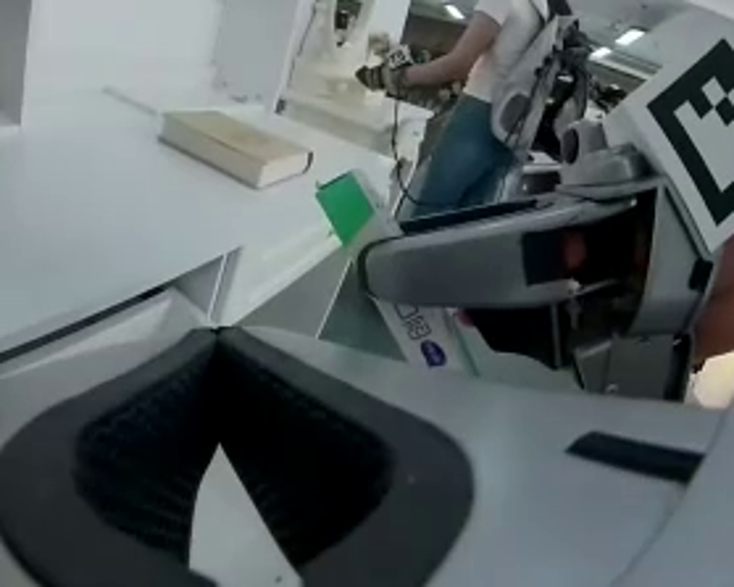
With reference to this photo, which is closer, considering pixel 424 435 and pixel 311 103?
pixel 424 435

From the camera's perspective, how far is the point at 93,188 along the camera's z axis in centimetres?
36.7

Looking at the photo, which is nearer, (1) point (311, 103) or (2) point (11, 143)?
(2) point (11, 143)

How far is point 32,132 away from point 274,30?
2.362 feet

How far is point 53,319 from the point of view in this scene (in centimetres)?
23.2

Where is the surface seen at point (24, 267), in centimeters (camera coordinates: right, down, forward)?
(-26.2, 0.0, 24.3)

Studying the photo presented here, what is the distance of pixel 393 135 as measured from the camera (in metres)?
1.45

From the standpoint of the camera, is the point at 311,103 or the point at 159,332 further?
the point at 311,103

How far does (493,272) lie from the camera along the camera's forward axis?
15.5cm

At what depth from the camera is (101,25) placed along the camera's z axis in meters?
0.56

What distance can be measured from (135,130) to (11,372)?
1.470 ft

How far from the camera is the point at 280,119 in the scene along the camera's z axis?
93.0 centimetres

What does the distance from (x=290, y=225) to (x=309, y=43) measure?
124.4cm

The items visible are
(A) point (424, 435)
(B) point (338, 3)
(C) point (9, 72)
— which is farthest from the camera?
(B) point (338, 3)

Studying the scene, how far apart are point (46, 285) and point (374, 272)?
252 mm

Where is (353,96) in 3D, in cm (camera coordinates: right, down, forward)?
(-1.5, -82.7, 160.6)

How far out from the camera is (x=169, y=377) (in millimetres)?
86

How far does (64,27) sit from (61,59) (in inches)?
2.72

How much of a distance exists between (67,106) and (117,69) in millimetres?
233

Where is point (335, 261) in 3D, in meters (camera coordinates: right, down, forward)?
(-0.081, -0.081, 1.088)

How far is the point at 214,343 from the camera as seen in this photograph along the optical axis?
0.10 m

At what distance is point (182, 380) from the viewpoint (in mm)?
92

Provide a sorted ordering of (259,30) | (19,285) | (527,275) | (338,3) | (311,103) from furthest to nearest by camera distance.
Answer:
(338,3), (311,103), (259,30), (19,285), (527,275)
